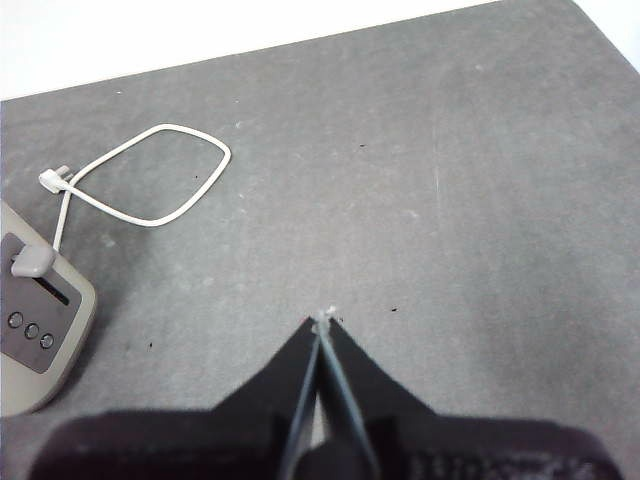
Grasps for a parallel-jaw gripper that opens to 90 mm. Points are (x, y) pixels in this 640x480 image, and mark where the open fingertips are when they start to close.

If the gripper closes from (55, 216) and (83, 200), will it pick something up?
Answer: No

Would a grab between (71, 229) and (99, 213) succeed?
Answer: No

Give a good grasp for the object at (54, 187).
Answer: [[80, 210], [99, 195]]

